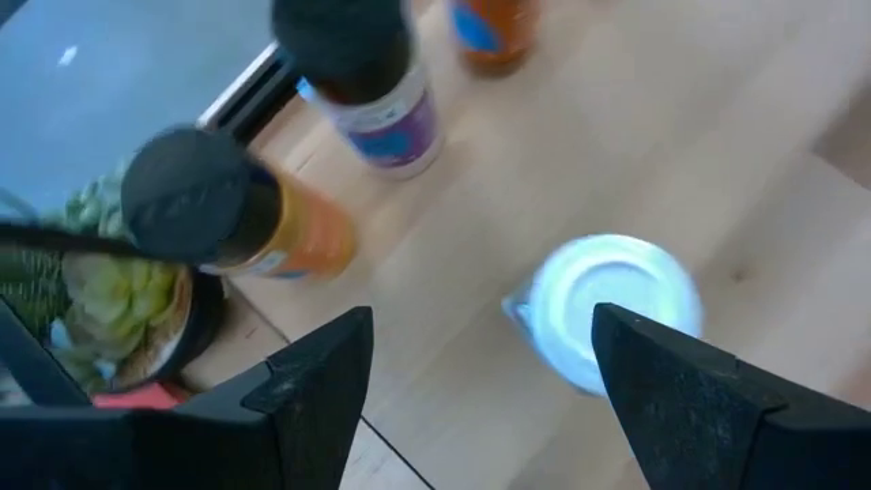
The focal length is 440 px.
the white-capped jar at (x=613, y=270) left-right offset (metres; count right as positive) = 0.038
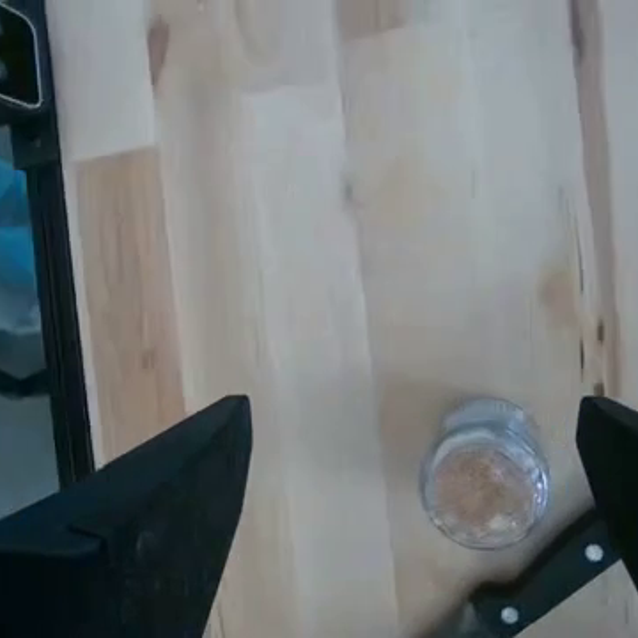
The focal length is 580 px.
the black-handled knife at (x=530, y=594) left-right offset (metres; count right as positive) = 0.051
